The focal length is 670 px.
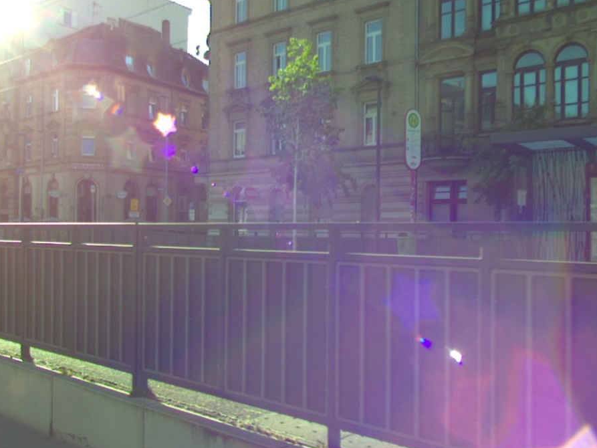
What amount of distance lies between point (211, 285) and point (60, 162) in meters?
37.0

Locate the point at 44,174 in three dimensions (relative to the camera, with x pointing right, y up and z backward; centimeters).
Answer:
(-1983, 371, -5069)

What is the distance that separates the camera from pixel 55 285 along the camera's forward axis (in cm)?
439

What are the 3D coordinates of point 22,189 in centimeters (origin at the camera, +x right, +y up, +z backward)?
(-2252, 271, -5294)

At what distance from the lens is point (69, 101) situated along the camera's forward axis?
48.4 m

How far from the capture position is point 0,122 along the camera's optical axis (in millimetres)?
54696

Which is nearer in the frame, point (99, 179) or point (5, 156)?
point (99, 179)

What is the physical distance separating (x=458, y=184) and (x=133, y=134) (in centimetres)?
3031

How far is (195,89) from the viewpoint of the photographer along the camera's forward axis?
191ft

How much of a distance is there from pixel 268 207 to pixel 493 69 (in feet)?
44.5

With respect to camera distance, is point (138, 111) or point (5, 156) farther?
point (5, 156)

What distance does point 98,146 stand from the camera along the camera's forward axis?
48.7 metres

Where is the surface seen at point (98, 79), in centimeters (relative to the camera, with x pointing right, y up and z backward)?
(-1496, 1051, -4873)

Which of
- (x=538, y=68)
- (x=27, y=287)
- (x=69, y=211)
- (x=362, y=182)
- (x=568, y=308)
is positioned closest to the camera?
(x=27, y=287)

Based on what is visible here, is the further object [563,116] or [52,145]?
[52,145]

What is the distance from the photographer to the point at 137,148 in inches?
2046

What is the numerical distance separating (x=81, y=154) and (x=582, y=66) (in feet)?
117

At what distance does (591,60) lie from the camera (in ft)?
80.8

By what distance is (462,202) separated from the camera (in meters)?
29.2

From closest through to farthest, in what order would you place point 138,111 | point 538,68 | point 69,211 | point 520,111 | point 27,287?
point 27,287
point 520,111
point 538,68
point 69,211
point 138,111

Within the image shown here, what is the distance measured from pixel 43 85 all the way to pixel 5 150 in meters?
8.29

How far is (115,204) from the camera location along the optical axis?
164ft

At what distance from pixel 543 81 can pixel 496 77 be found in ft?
5.79
